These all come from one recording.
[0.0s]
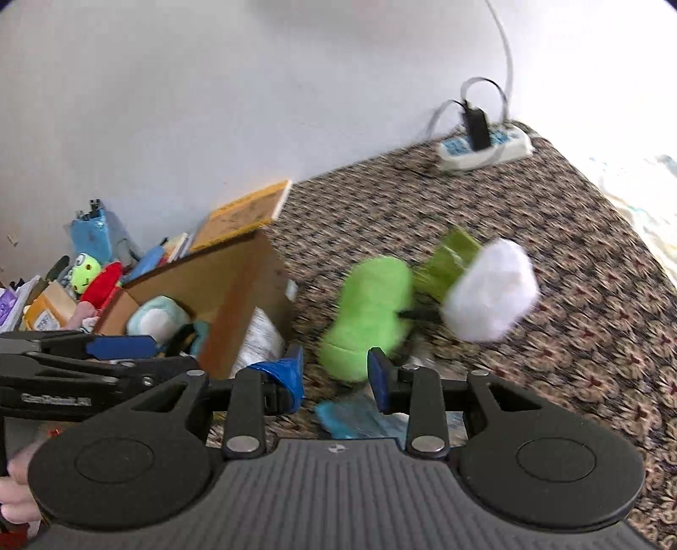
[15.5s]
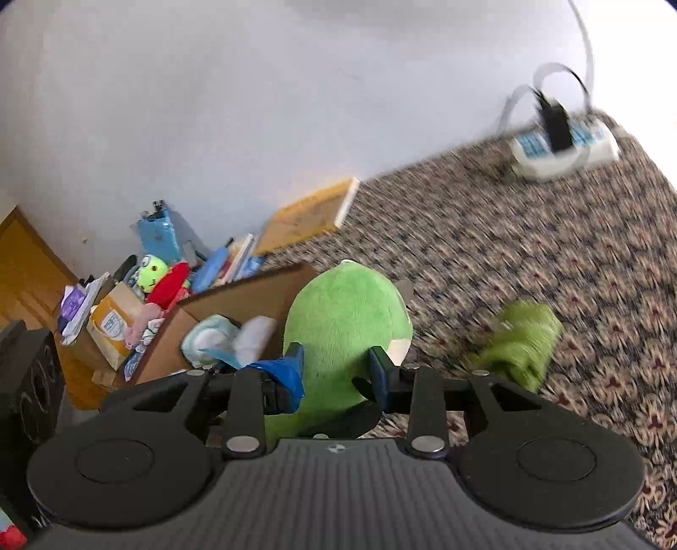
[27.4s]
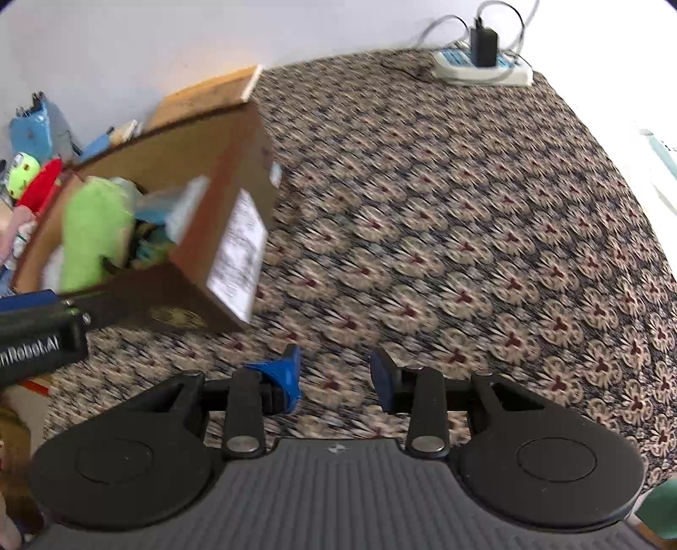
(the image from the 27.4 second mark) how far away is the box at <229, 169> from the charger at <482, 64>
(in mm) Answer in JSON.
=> {"answer_mm": 438}
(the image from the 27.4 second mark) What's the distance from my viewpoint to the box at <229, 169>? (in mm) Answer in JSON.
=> {"answer_mm": 226}
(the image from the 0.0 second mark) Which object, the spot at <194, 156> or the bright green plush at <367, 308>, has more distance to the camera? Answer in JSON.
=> {"answer": "spot at <194, 156>"}
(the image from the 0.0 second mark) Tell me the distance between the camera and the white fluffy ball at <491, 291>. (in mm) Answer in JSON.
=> {"answer_mm": 234}
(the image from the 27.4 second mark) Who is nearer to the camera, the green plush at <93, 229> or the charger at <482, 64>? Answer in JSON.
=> {"answer": "green plush"}
